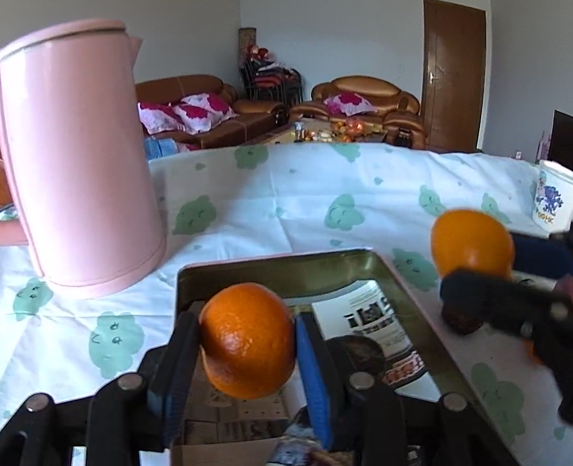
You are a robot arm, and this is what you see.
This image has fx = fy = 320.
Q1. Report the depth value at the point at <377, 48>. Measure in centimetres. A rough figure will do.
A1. 361 cm

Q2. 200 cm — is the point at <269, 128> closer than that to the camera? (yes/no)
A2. no

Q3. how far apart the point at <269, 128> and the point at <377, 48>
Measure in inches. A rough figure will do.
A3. 81 in

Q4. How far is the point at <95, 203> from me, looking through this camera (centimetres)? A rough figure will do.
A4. 22 cm

